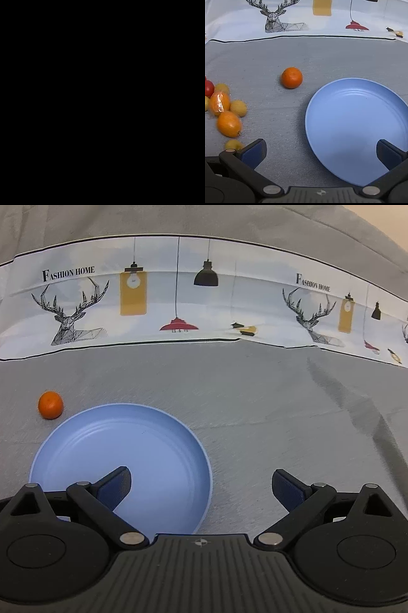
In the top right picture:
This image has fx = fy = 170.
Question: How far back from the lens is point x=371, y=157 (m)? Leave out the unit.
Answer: 0.243

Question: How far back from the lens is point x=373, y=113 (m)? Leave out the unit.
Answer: 0.295

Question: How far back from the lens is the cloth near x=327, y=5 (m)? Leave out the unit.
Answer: 0.491

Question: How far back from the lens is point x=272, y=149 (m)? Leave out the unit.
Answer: 0.243

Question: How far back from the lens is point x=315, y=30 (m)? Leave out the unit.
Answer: 0.449

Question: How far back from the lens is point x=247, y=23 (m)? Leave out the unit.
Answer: 0.446

